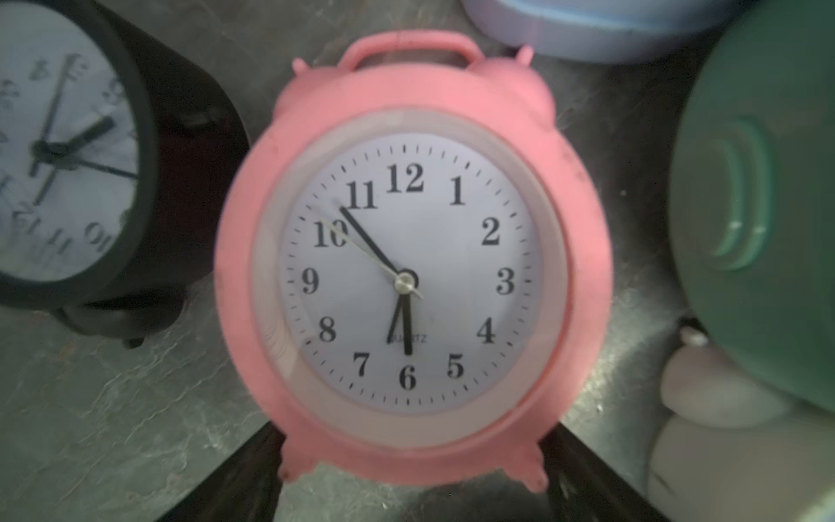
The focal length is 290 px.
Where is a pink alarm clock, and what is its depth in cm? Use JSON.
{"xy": [413, 258], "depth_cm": 8.3}
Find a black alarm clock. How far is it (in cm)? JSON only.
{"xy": [126, 144], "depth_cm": 9.1}
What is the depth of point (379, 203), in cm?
8.2
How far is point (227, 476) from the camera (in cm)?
6.8
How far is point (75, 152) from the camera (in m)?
0.094
